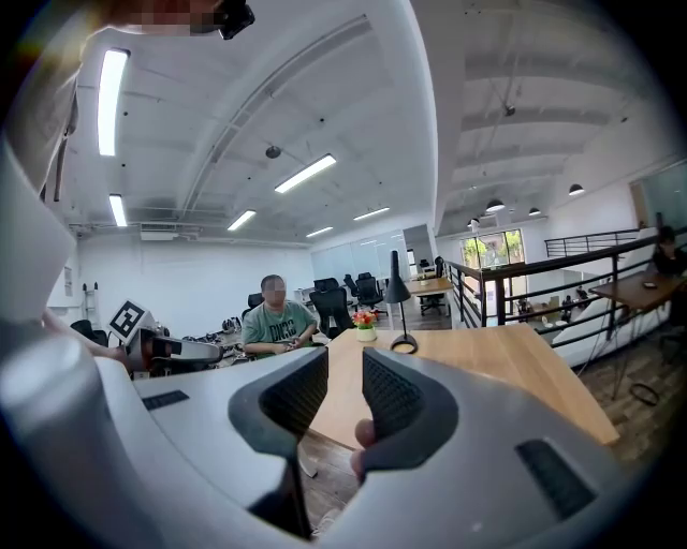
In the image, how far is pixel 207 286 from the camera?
3.81 metres

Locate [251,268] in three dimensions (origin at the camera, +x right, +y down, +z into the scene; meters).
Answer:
(-3.156, -0.078, 5.058)

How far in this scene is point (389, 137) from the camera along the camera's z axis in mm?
2592

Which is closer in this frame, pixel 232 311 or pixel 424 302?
pixel 424 302

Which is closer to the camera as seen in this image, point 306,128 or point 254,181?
point 306,128

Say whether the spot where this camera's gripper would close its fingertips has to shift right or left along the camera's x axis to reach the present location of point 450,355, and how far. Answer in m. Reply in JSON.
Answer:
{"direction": "right", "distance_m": 0.477}

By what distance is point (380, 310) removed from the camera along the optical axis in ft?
12.71

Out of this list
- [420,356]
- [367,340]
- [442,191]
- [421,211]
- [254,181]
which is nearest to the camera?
[420,356]

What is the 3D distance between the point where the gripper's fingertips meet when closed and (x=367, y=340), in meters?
0.93

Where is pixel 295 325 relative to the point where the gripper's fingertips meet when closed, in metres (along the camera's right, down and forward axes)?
(-0.399, 0.402, 1.171)

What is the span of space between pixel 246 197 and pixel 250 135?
2104 millimetres

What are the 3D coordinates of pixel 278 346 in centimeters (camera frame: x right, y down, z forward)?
(-48.5, 56.0, 107.7)

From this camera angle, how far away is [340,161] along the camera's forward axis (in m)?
3.19

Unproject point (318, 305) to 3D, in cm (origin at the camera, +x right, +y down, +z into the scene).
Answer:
(-35.1, 45.7, 211.5)

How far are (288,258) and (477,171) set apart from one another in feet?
22.98

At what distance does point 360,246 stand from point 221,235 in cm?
460.5

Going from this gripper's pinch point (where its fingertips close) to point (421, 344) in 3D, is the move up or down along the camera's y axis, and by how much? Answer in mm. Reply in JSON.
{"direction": "down", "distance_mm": 336}

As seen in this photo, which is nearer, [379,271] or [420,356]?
[420,356]

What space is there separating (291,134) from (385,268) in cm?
463.5

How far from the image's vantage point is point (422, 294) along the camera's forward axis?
207.3 centimetres

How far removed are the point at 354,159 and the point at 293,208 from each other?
270.0cm

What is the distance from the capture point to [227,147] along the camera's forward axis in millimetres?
1790

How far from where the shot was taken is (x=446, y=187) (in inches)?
75.59

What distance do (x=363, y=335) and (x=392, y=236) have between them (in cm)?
501.7

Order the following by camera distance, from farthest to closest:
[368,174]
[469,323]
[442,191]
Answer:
[368,174] → [442,191] → [469,323]

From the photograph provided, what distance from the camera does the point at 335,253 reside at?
20.490ft

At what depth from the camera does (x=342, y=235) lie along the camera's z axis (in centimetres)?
610.2
